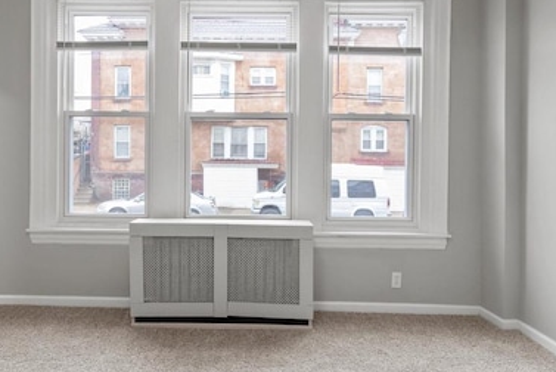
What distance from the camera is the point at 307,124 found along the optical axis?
4.22 m

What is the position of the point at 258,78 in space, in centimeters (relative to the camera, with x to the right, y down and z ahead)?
(-14, -78, 424)

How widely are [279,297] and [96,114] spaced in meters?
1.86

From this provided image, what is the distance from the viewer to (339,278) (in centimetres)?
430

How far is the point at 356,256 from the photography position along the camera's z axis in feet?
14.1

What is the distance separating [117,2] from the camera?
4109mm

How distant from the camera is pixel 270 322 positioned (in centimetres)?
389

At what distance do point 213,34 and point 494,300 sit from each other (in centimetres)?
271

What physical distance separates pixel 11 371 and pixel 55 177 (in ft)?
5.19

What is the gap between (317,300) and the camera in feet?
14.1

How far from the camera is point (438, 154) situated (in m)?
4.28

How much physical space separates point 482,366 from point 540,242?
0.94 meters

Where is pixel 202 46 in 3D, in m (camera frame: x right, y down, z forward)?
(-0.55, -1.01, 4.15)

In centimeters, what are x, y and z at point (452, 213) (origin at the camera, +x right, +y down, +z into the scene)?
(124, 19, 431)

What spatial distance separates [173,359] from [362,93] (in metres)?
2.31

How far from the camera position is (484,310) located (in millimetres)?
4288

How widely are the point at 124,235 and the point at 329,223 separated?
59.0 inches

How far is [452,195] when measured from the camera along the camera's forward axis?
430cm
